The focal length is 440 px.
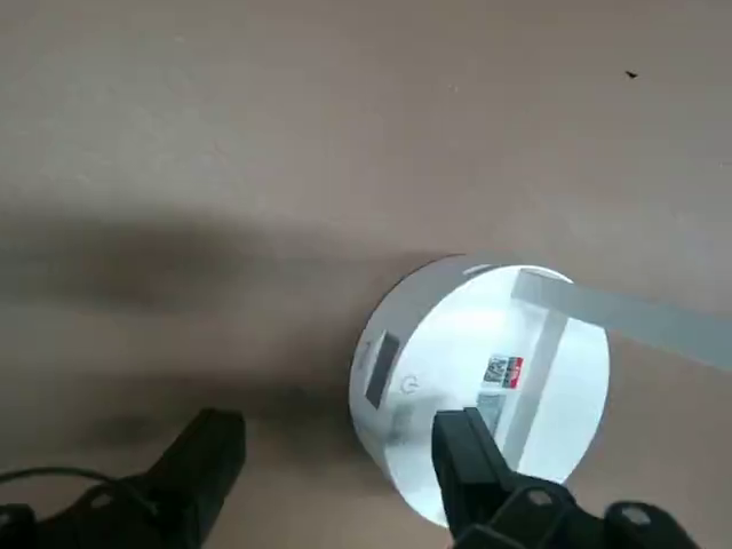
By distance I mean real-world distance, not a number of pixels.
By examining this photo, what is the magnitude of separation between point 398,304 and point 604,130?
14.8 cm

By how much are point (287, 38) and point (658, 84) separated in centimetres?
20.2

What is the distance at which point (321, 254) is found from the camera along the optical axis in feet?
0.596

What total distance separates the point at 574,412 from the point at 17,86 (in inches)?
9.63

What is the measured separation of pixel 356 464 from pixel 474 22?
0.671 ft

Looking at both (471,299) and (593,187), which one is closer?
(471,299)

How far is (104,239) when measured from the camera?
0.151 metres

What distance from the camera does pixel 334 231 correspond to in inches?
7.17

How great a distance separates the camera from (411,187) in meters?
0.192

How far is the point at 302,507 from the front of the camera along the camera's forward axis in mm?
197

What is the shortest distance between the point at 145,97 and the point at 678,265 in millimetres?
295

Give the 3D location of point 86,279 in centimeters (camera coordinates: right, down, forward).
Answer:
(-9.8, 0.0, 15.1)

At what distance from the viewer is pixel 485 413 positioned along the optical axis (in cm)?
19.4

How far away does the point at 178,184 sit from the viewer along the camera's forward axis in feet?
0.517

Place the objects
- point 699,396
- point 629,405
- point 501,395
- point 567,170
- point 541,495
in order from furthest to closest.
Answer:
1. point 699,396
2. point 629,405
3. point 567,170
4. point 501,395
5. point 541,495

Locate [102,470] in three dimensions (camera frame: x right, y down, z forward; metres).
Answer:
(-0.099, 0.071, 0.163)

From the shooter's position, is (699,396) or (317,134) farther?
(699,396)

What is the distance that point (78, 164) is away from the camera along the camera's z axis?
0.145m

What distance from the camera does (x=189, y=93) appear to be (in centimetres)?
15.4

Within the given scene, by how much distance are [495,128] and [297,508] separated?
0.194m

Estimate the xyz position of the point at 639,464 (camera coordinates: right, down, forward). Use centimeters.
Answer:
(17.6, 12.1, 28.5)

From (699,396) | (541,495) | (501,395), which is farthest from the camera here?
(699,396)

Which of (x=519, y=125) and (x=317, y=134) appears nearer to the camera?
(x=317, y=134)
